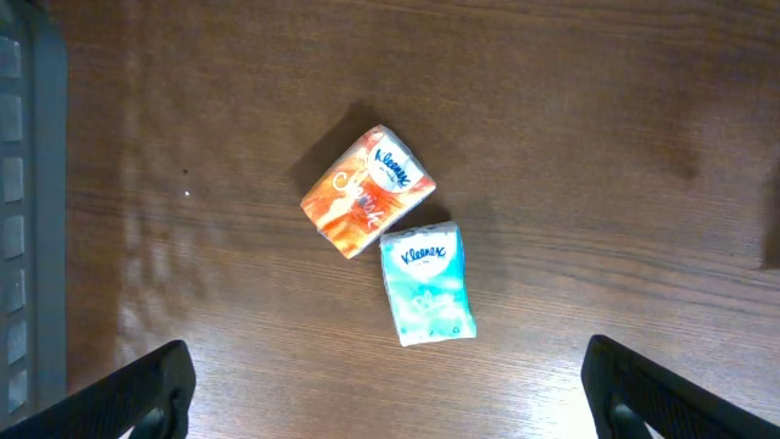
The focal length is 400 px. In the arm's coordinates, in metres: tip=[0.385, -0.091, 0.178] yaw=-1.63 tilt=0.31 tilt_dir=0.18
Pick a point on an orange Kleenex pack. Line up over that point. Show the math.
Orange Kleenex pack: at (374, 183)
Where the gripper would land: (409, 234)
Gap right in the image ≈ -0.023 m
Gap up in the image ≈ 0.032 m
Image right, in the arm's axes = (cos(yaw), sin(yaw)) = (cos(-1.63), sin(-1.63)) = (-0.059, -0.998)
Image up, in the arm's axes = (-sin(yaw), cos(yaw)) = (0.998, -0.059)
Move = gap right × image right + gap up × image up = -0.023 × (-0.059, -0.998) + 0.032 × (0.998, -0.059) = (0.033, 0.021) m
New position = tip + move = (0.385, -0.091) + (0.033, 0.021) = (0.418, -0.070) m
Distance to move = √(0.033² + 0.021²) = 0.039 m
Already lined up (within 0.02 m)? 0.039 ≥ 0.02, so no
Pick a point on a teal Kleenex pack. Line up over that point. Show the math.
Teal Kleenex pack: at (423, 257)
Where the gripper would land: (409, 234)
Gap right in the image ≈ 0.009 m
Gap up in the image ≈ -0.015 m
Image right, in the arm's axes = (cos(yaw), sin(yaw)) = (cos(-1.63), sin(-1.63)) = (-0.059, -0.998)
Image up, in the arm's axes = (-sin(yaw), cos(yaw)) = (0.998, -0.059)
Move = gap right × image right + gap up × image up = 0.009 × (-0.059, -0.998) + (-0.015) × (0.998, -0.059) = (-0.016, -0.008) m
New position = tip + move = (0.385, -0.091) + (-0.016, -0.008) = (0.369, -0.099) m
Distance to move = √((-0.016)² + (-0.008)²) = 0.018 m
Already lined up (within 0.02 m)? 0.018 < 0.02, so yes
